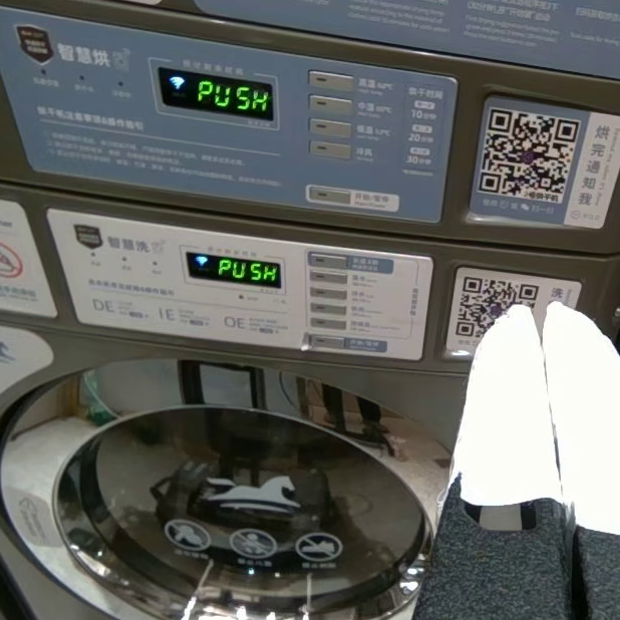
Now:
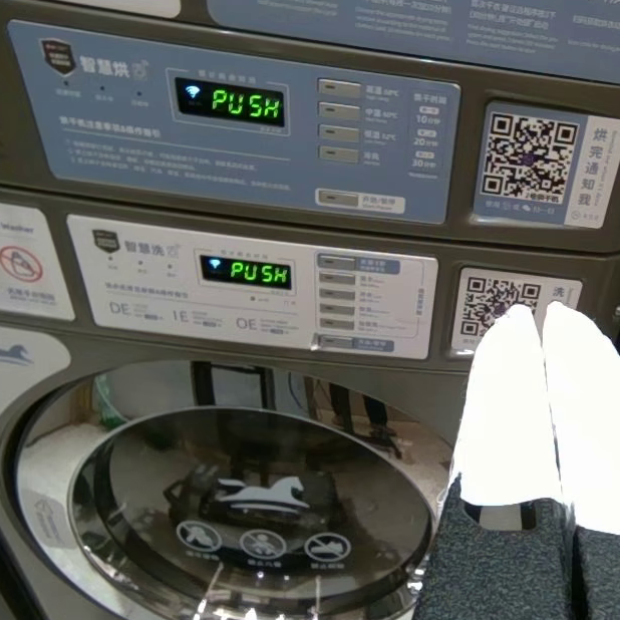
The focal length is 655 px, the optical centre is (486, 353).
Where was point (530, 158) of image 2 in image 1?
[529, 155]
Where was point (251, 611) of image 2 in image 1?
[241, 609]
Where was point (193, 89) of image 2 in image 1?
[177, 80]
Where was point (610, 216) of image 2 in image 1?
[611, 216]
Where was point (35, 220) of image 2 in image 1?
[14, 213]
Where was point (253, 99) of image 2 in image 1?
[240, 91]
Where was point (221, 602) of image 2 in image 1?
[210, 600]
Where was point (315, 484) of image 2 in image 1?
[307, 482]
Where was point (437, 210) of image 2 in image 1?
[433, 208]
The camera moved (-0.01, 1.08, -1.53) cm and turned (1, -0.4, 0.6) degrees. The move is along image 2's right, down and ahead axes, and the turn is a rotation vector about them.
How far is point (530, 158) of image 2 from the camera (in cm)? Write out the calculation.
Same point in image 1: (529, 155)
Lens distortion: small
With the camera's turn undone = (529, 155) rotated by (-1, 0.4, -0.6) degrees = (531, 167)
Disparity in y = 167 - 158 = 9 px, too small to triangulate
Depth by eye: about 46.3 cm
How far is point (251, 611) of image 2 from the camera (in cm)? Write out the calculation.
Same point in image 1: (241, 609)
Lens distortion: small
With the camera's turn undone = (241, 609) rotated by (-1, 0.4, -0.6) degrees = (247, 624)
Disparity in y = 624 - 611 = 13 px
Pixels from centre = 624 - 353 = 271 px
Depth = (focal length * move down - pixels from centre * move ahead) / disparity = (655 * 1.08 - 271 * (-1.53)) / 13 = (707.4 - (-414.63)) / 13 = 1122.03 / 13 = 86.3 cm
